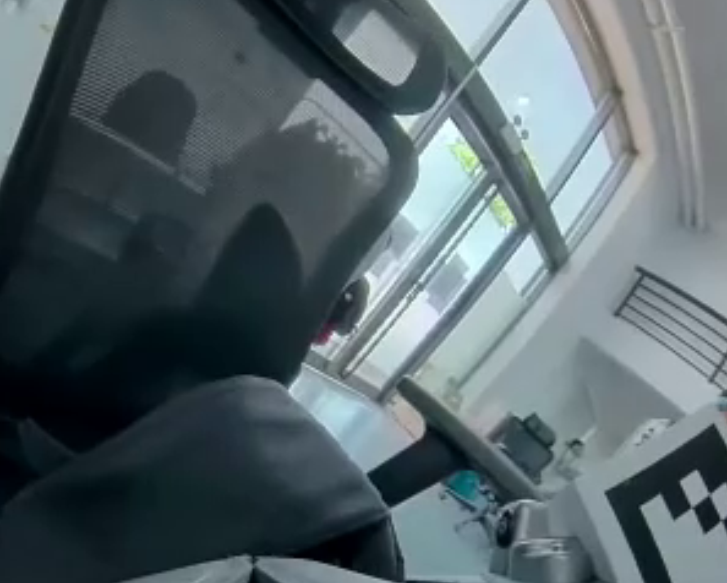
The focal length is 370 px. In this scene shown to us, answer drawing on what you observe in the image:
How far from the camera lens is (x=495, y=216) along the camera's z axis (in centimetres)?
361.0

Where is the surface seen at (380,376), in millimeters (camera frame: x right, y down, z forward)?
(186, 818, 3656)

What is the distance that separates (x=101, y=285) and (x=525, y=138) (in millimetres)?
3820

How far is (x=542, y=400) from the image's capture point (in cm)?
490.1

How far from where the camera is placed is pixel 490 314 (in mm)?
4110

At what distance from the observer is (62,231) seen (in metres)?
0.286

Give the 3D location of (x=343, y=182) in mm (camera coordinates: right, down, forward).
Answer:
(-23, -149, 521)

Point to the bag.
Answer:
[175,478]

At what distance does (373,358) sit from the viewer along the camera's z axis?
3.500 meters

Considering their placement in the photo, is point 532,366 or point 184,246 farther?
point 532,366

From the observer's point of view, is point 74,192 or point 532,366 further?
point 532,366

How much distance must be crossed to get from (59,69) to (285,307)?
375 millimetres

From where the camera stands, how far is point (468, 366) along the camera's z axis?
4.275m

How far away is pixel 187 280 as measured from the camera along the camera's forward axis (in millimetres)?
393

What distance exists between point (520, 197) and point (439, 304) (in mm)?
1262

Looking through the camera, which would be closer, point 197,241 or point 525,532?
point 525,532

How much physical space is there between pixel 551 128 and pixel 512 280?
154.2 cm

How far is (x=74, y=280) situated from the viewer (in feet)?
0.998
